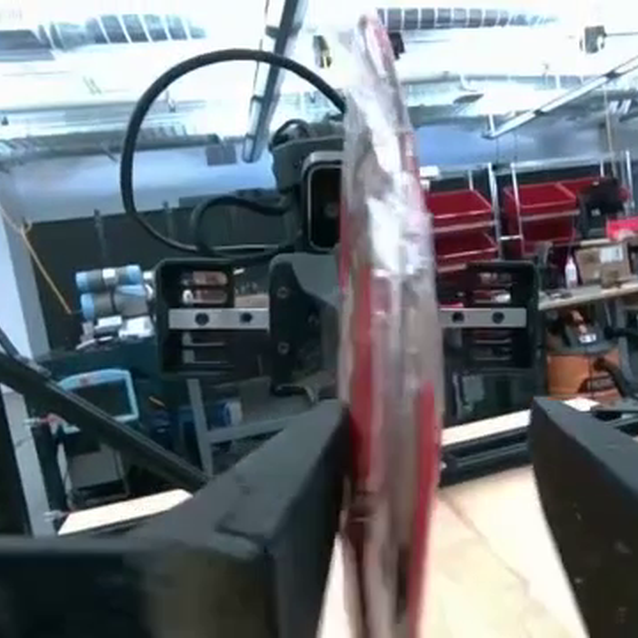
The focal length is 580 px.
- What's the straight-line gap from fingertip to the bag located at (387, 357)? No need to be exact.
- 2 centimeters away.
